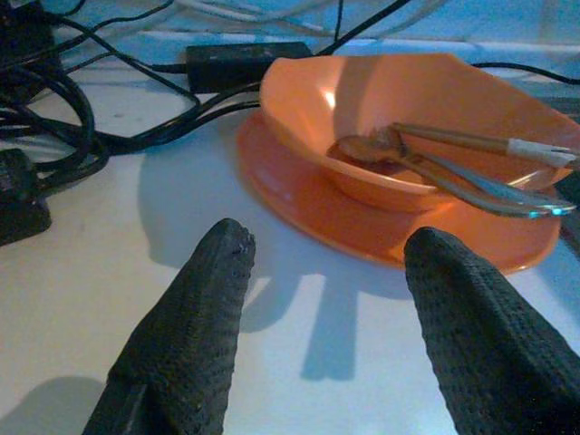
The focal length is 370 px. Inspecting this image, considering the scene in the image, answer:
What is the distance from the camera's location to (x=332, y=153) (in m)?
0.253

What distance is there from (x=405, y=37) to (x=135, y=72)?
0.959 ft

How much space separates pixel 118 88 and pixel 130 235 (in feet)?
0.667

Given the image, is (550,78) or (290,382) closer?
(290,382)

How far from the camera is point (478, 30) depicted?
40.0 cm

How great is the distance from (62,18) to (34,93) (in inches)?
3.54

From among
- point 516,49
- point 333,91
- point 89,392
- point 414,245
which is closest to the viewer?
point 414,245

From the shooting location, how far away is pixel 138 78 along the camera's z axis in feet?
1.181

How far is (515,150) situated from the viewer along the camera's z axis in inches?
7.36

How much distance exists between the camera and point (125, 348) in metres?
0.062

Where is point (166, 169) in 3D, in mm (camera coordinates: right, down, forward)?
(-88, -37, 250)

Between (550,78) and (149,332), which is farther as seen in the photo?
(550,78)

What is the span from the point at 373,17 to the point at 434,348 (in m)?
0.354

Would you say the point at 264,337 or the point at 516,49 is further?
the point at 516,49

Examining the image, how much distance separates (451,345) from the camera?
0.075 m

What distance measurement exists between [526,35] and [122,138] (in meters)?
0.438

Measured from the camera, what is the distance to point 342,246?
0.661ft

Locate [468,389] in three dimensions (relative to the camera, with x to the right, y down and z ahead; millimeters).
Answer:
(33, 31, 69)

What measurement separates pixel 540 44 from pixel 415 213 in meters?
0.345

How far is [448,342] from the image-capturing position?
0.076m

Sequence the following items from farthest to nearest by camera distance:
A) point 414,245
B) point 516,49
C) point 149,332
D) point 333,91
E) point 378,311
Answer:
1. point 516,49
2. point 333,91
3. point 378,311
4. point 414,245
5. point 149,332

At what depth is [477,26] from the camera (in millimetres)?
398

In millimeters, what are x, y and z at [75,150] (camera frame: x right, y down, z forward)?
(-150, -50, 246)
